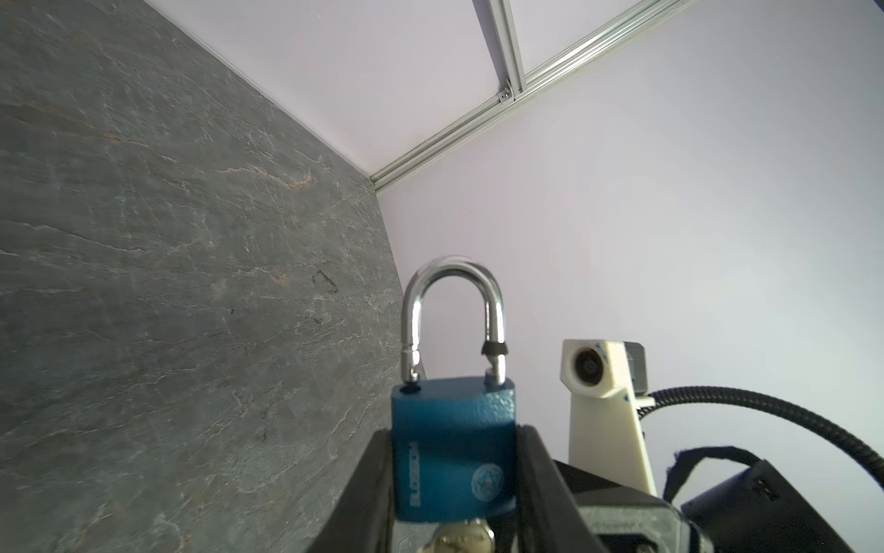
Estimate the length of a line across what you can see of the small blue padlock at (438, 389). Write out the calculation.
Real size: about 3.4 cm
Edge pixels: (393, 389), (514, 389)
Size in the image = 514 - 393 = 121 px
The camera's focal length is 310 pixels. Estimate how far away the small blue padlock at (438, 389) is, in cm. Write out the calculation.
Depth = focal length * real size / size in the image = 310 * 3.4 / 121 = 8.7 cm
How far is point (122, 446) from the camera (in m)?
0.200
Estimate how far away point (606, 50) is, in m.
0.648
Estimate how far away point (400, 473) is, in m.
0.081
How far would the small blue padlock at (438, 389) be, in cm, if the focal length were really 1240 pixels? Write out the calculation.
Depth = focal length * real size / size in the image = 1240 * 3.4 / 121 = 34.8 cm
